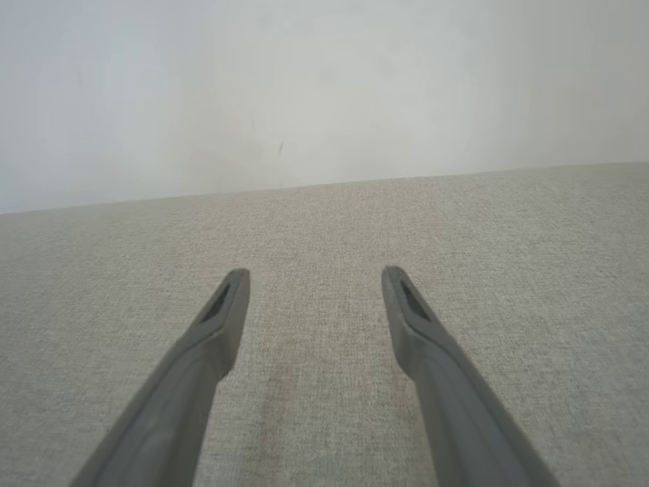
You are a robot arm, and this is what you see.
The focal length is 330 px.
Input: please estimate depth for the surface at 336,326
(Unit: centimetres)
Output: 16 centimetres
Input: please estimate depth for the surface at 322,142
(Unit: centimetres)
Output: 48 centimetres
Input: please estimate depth for the surface at 287,318
(Unit: centimetres)
Output: 17 centimetres
Input: please estimate depth for the surface at 332,149
(Unit: centimetres)
Output: 49 centimetres
Input: please estimate depth for the surface at 157,109
(Unit: centimetres)
Output: 48 centimetres
